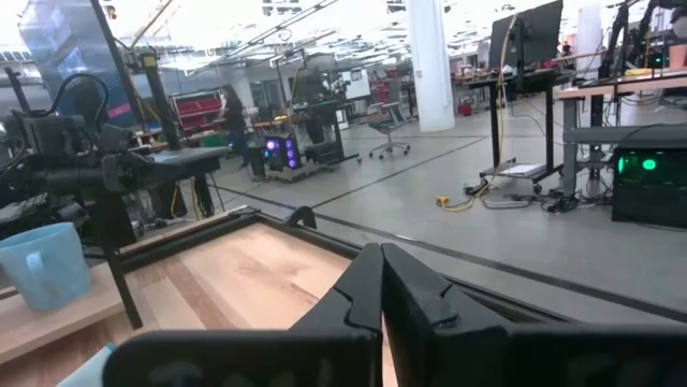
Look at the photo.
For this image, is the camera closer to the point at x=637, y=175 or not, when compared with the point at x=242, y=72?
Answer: Yes.
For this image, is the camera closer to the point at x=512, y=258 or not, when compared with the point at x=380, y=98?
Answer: Yes.
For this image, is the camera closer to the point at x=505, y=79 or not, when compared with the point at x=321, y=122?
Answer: Yes.
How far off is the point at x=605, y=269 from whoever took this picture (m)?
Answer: 1.74 m.
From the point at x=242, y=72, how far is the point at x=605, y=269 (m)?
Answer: 5.34 m.
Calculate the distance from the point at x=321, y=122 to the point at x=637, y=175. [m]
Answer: 3.97 m.
